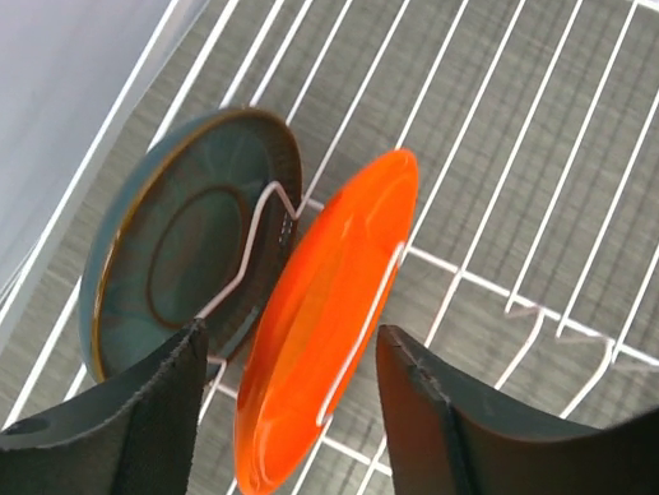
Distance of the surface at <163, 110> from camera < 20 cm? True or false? False.
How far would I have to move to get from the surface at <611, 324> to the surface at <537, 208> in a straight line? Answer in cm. 7.7 cm.
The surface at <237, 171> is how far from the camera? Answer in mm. 208 mm.
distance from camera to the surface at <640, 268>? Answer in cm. 29.2 cm.
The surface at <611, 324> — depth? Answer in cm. 28.7 cm.
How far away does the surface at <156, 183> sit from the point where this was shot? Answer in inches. 6.4 in.
